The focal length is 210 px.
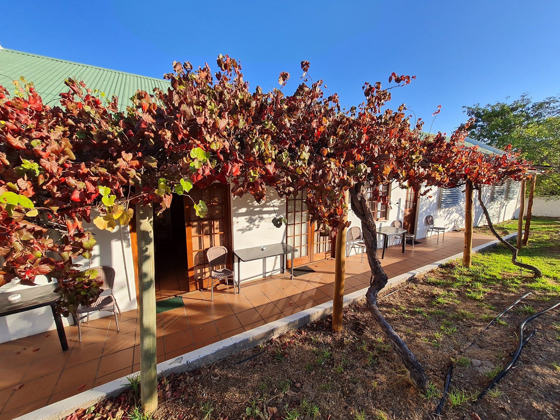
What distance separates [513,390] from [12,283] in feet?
18.8

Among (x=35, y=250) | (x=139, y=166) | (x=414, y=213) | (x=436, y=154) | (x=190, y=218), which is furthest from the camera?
(x=414, y=213)

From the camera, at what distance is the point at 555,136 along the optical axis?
5.36 m

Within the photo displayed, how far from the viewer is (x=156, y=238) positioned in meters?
7.21

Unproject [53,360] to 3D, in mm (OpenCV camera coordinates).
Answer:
(-2621, 1746, 2469)

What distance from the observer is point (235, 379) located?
2166mm

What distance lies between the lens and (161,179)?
3.85 ft

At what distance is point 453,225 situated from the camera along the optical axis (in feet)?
28.1

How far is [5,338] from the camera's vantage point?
273 centimetres

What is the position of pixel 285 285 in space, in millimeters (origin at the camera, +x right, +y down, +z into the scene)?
(115, 1478, 4176)

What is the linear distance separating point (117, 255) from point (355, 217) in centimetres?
511

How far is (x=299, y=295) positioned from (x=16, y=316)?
3.88 meters

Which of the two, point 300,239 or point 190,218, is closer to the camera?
point 190,218

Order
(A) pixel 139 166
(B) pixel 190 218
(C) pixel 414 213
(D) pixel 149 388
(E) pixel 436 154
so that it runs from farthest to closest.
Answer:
(C) pixel 414 213 → (B) pixel 190 218 → (E) pixel 436 154 → (D) pixel 149 388 → (A) pixel 139 166

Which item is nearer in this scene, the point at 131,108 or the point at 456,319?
the point at 131,108

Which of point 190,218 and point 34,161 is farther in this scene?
point 190,218

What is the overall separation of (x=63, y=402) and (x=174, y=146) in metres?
2.43

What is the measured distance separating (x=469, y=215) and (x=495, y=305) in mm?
2266

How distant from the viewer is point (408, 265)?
200 inches

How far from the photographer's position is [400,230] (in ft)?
18.8

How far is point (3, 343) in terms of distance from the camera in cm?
272

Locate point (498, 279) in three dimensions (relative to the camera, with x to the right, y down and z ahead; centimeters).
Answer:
(444, 142, 434)

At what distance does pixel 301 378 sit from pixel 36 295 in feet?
10.5
